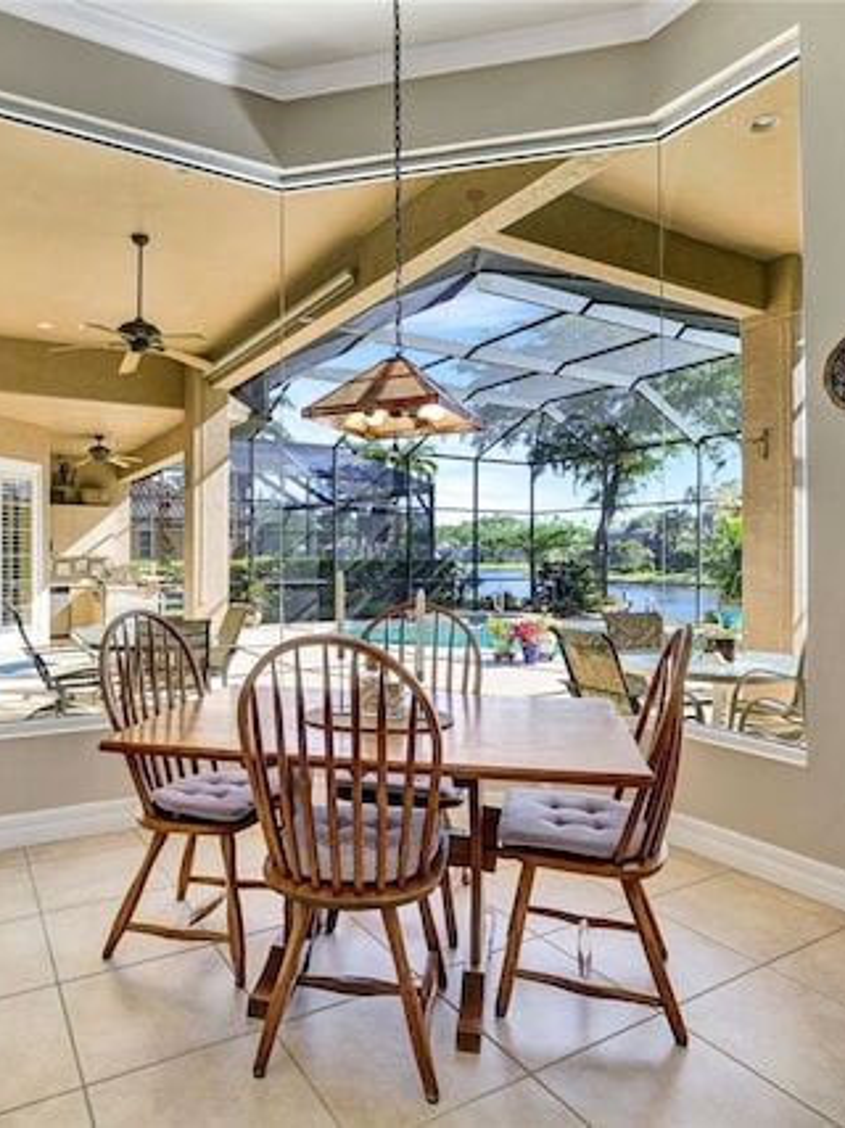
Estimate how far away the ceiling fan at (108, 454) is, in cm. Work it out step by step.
Opposite edges: (89, 441), (139, 465)
Real size ≈ 31.9 cm
Size in pixels = √((139 − 89)² + (465 − 441)²) = 55 px
Focal length ≈ 750 px
Depth = focal length × real size / size in pixels = 750 × 31.9 / 55 = 435.0 cm
